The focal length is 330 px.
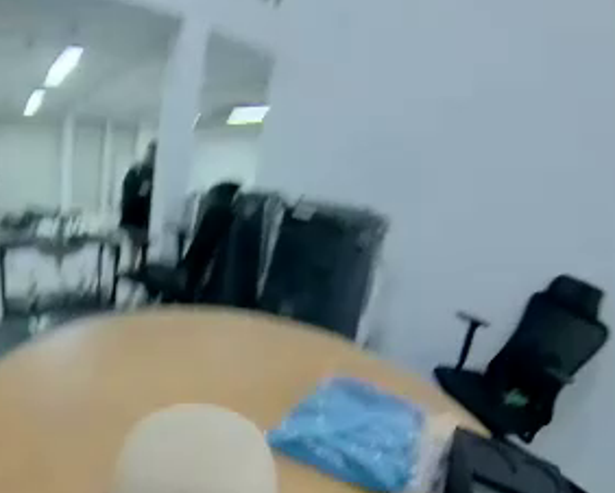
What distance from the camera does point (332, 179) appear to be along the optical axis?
2.541 m

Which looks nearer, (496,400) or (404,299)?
(496,400)

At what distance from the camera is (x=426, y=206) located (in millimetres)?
2158

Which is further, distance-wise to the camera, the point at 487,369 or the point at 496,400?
the point at 487,369

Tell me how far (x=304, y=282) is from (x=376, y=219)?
20.82 inches

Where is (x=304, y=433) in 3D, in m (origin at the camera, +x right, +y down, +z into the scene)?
(0.008, 0.254, 0.418)

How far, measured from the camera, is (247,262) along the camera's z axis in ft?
7.542

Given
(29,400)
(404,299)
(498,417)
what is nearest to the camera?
(29,400)

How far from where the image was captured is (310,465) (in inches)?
15.51

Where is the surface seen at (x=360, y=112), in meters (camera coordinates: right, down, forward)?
(0.390, -0.925, 2.419)

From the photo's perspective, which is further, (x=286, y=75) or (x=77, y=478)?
(x=286, y=75)

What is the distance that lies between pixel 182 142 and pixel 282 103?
2.916ft

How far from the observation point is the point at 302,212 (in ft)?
6.152

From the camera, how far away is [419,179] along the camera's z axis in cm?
218.6

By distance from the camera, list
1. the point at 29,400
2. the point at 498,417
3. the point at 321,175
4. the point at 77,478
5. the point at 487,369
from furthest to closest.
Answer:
the point at 321,175
the point at 487,369
the point at 498,417
the point at 29,400
the point at 77,478

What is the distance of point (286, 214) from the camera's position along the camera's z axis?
6.474 ft

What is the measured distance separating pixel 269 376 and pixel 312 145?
2.279 m

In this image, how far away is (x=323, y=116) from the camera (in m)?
2.595

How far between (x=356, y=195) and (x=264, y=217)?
2.124 ft

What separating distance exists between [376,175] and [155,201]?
1.640m

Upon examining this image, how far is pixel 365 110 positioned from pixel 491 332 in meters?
1.603

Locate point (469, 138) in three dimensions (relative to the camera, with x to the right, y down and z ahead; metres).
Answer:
(0.953, -0.645, 2.017)

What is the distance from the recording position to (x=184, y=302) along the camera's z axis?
1.841 metres
